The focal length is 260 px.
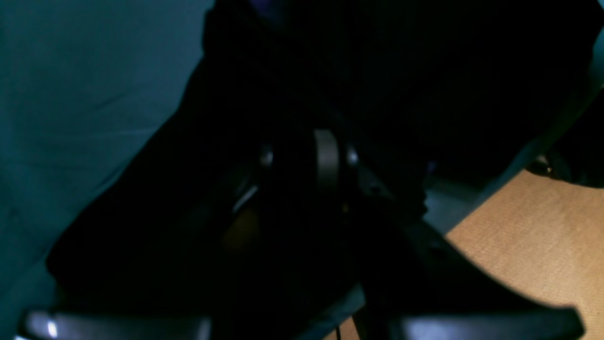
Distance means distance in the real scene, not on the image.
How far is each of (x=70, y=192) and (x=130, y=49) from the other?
112mm

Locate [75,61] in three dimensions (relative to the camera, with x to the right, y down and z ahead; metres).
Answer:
(-0.172, -0.083, 0.187)

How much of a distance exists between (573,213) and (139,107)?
124.1 cm

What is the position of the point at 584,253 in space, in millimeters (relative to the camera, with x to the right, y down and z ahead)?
(937, 272, 845)

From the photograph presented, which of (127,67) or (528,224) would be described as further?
(528,224)

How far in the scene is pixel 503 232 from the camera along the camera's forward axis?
862 millimetres

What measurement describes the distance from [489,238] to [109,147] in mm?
1047

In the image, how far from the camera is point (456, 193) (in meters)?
0.168

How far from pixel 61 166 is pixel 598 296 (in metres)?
1.389

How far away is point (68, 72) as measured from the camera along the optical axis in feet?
0.613

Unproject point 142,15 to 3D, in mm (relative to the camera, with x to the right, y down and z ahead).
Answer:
(-120, -115, 186)

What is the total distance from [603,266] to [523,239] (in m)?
0.281

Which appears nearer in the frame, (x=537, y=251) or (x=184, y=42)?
(x=184, y=42)

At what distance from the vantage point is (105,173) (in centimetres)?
18.2

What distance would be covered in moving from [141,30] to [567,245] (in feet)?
4.106

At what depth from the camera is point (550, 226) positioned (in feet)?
2.809

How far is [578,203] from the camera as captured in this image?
2.810 feet

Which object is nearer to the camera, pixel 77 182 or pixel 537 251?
pixel 77 182

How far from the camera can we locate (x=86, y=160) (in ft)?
0.601

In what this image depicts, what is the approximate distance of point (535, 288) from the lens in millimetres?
845

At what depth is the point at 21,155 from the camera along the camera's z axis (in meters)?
0.186
